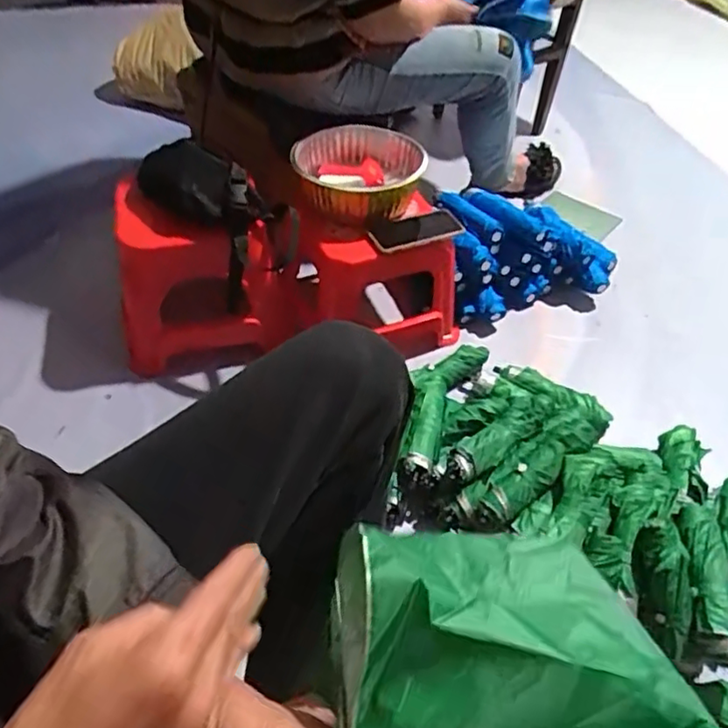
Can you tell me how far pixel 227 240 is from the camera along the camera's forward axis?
101.4 centimetres

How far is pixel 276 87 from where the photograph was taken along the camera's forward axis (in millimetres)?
1133

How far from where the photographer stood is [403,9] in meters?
1.025

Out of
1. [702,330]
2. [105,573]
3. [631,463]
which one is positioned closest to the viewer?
[105,573]

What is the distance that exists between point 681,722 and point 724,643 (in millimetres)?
527

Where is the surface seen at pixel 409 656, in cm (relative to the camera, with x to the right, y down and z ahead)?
(2.5, 16.0, 33.5)

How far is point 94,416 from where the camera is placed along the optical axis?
3.695ft

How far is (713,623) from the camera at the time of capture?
765 mm

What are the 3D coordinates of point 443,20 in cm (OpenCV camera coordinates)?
(15.5, -67.2, 120.2)

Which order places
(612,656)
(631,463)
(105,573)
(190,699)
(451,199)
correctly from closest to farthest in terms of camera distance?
(190,699)
(612,656)
(105,573)
(631,463)
(451,199)

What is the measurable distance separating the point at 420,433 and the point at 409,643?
66.3 centimetres

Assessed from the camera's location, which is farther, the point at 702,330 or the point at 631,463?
the point at 702,330

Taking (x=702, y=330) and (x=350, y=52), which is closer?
(x=350, y=52)

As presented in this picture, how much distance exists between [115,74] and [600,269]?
4.924 feet

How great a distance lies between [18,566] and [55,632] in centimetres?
4.8

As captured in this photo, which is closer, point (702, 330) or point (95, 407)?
point (95, 407)

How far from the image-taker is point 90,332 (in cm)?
139.7

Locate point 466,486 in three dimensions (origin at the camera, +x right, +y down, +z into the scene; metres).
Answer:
(0.154, 0.184, 0.919)

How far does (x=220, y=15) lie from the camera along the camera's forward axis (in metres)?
1.055

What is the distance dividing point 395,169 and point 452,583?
95.2 cm

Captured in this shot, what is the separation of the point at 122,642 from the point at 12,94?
213.8 cm

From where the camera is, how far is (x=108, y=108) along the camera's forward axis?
1860 millimetres

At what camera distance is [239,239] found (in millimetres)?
1027
